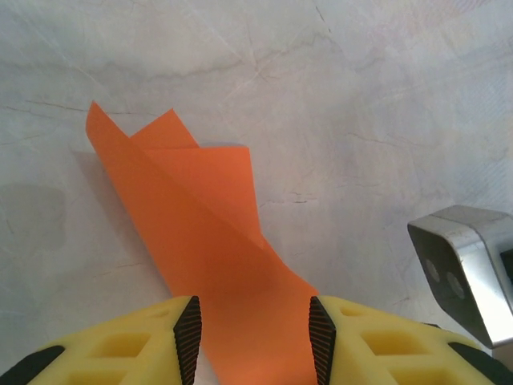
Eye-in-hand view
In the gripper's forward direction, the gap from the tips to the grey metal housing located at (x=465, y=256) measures 1.1 centimeters.
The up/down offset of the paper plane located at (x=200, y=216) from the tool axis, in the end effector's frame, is 0.7 centimeters up.
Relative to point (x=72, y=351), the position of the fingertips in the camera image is higher.
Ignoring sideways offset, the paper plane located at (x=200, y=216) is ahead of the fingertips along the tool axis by 4.4 centimeters.
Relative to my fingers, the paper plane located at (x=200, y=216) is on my left.
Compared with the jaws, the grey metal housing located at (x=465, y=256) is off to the right.
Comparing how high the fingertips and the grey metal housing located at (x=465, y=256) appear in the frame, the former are lower.
